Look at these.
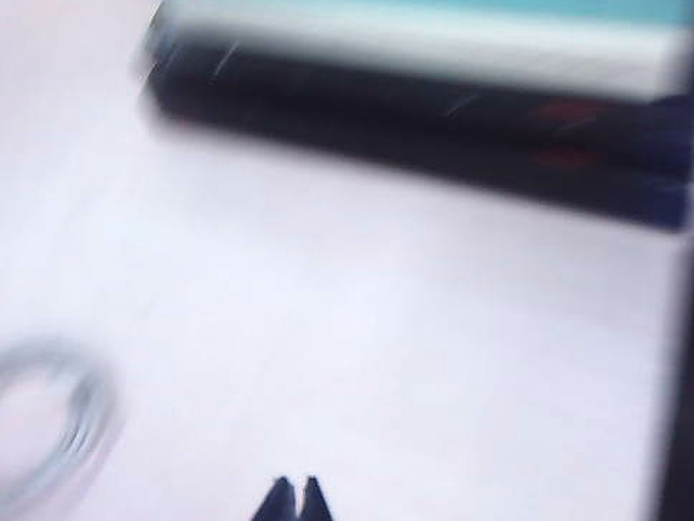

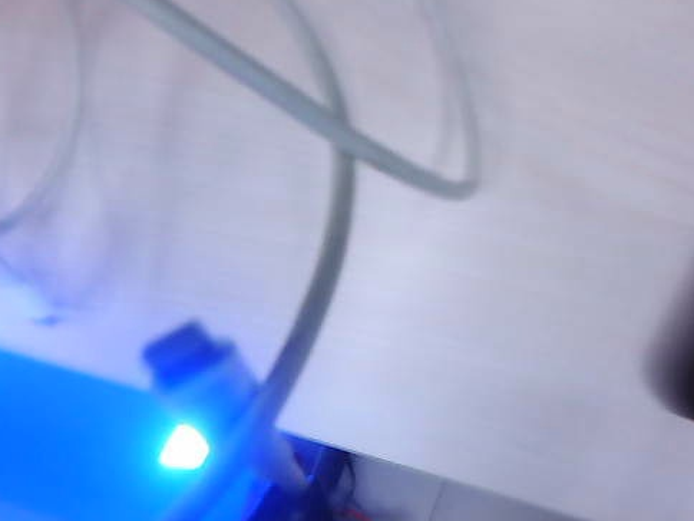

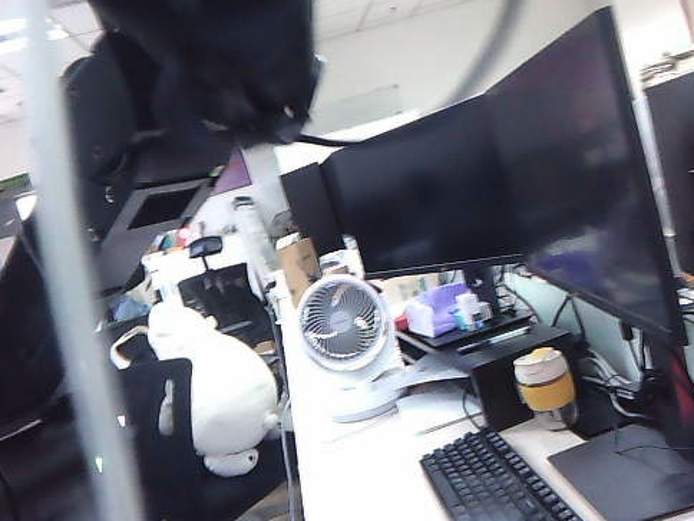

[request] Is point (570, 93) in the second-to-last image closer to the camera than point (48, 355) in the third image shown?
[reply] Yes.
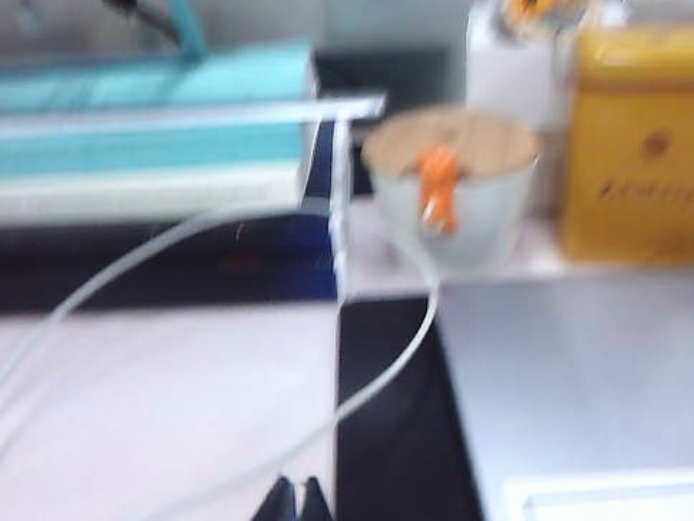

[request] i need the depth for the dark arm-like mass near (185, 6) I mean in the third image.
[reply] 149 mm.
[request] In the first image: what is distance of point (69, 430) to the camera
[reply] 303 mm.
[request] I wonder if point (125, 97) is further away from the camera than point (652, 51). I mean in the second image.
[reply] Yes.
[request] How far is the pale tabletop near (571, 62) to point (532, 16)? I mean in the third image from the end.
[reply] 15 mm.
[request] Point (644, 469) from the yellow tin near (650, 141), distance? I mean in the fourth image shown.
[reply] 189 mm.
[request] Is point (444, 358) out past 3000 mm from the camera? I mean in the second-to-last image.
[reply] No.
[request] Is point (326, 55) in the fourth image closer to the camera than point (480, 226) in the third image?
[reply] Yes.
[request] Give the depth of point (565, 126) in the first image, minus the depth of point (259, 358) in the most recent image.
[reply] -70 mm.
